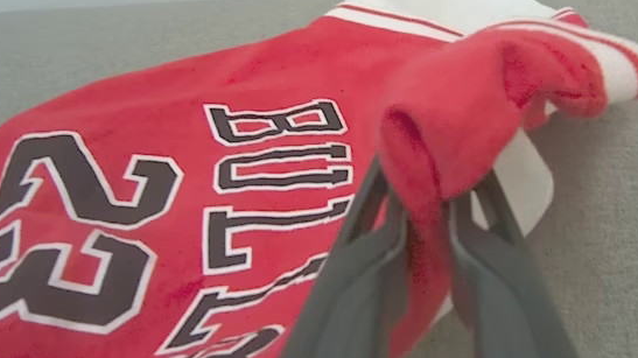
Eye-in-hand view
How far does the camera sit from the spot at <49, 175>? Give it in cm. 27.7 cm
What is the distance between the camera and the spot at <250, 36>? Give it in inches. 15.5 in
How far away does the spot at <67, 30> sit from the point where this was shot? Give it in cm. 47.6 cm
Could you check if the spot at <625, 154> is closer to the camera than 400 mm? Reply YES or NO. YES
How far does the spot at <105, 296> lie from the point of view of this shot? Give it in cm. 23.6 cm
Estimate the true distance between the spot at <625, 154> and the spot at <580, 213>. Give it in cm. 4.0 cm
